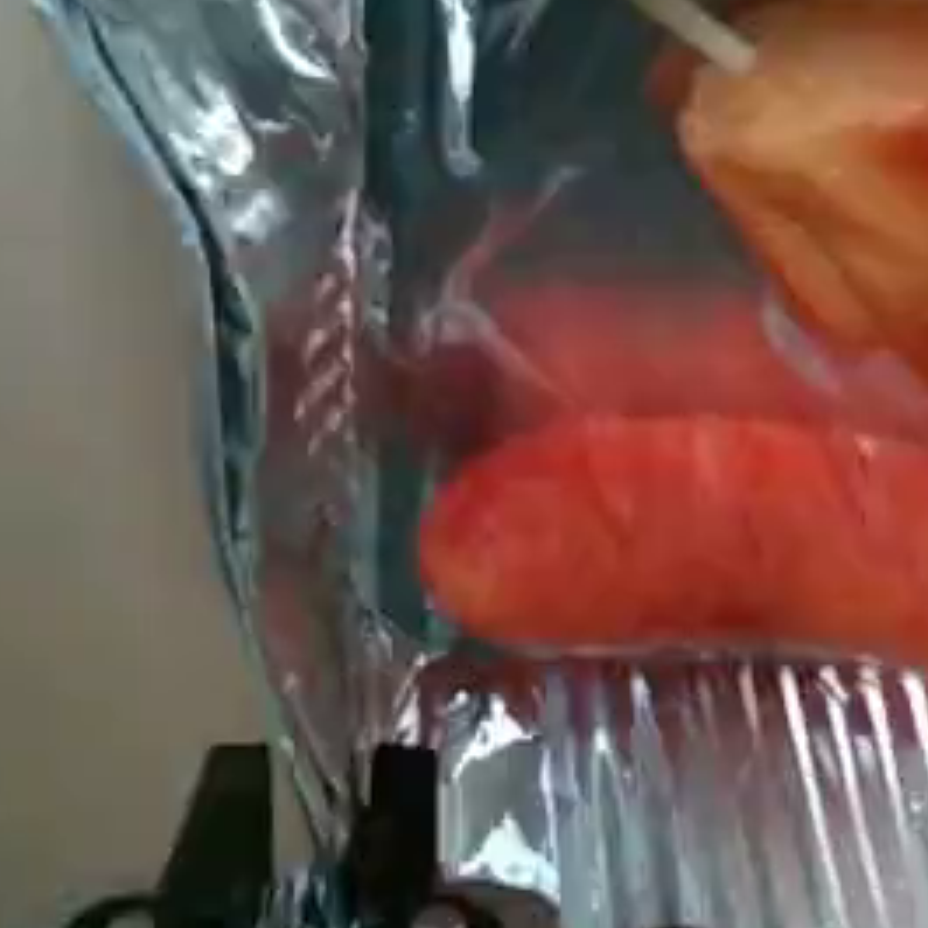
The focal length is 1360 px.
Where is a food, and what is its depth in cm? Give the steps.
Position in the image: (677, 534)
Edge pixels: (813, 648), (837, 428)
Span in pixels = √((837 - 813)² + (648 - 428)²) = 221 px
Real span ≈ 2.5 cm
Distance from the camera = focal length × real span / span in pixels = 1360 × 2.5 / 221 = 15.4 cm
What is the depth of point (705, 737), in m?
0.176
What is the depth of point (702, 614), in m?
0.153
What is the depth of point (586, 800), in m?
0.174
